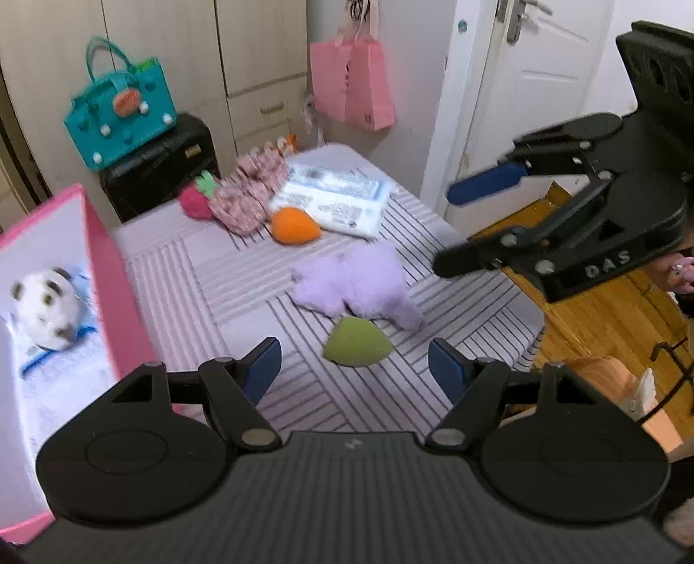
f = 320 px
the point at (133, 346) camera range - 19.3 centimetres
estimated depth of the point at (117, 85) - 56.2 centimetres
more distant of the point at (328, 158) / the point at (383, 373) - The point at (328, 158)
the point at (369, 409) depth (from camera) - 24.2 centimetres
